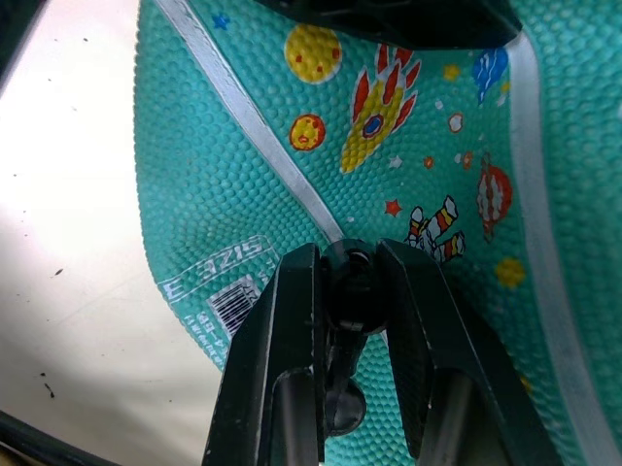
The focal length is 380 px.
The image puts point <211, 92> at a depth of 8.2 cm.
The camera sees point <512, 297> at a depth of 7.1 cm.
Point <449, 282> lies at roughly 7.4 cm from the camera.
